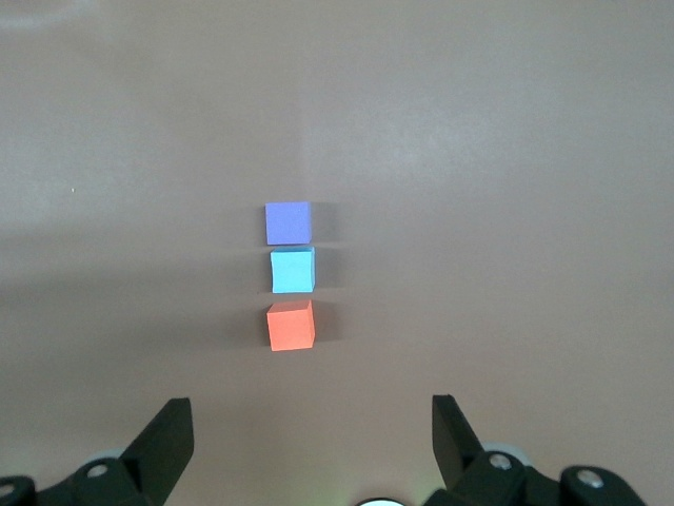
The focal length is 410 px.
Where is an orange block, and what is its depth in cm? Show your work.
Position in the image: (289, 318)
Opposite edges: (269, 327), (313, 323)
Span in pixels = √((313 - 269)² + (327 - 323)²) = 44 px
Real span ≈ 6.7 cm
Distance = focal length · real span / span in pixels = 410 · 6.7 / 44 = 62.4 cm
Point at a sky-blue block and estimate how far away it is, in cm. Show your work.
Position in the image: (293, 264)
Opposite edges: (292, 247), (292, 292)
Span in pixels = 292 - 247 = 45 px
Real span ≈ 6.7 cm
Distance = focal length · real span / span in pixels = 410 · 6.7 / 45 = 61.0 cm
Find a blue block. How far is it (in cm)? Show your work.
Position in the image: (289, 218)
Opposite edges: (267, 224), (310, 222)
Span in pixels = √((310 - 267)² + (224 - 222)²) = 43 px
Real span ≈ 6.2 cm
Distance = focal length · real span / span in pixels = 410 · 6.2 / 43 = 59.1 cm
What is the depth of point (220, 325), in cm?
67.6
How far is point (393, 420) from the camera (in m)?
0.699
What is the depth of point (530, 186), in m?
0.632
